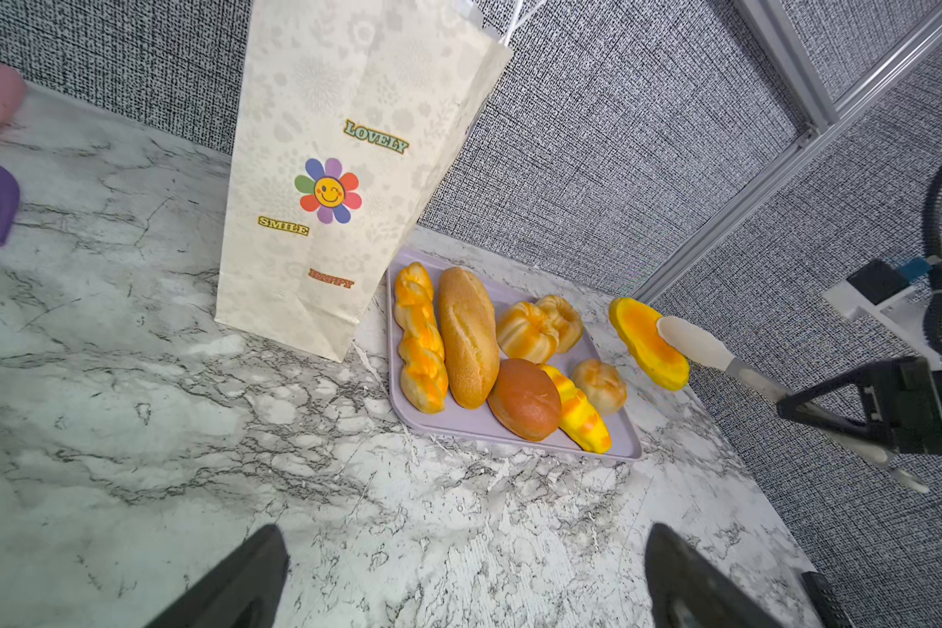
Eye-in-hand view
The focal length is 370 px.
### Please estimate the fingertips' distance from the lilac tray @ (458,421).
292 mm

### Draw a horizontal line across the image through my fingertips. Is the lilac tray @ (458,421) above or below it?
above

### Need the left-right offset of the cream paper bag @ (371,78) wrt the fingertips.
47 mm to the left

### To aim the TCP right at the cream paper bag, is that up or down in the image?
up

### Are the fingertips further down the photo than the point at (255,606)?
no

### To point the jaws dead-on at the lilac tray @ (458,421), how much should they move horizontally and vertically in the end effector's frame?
2 mm to the right and 160 mm down

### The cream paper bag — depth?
203 mm

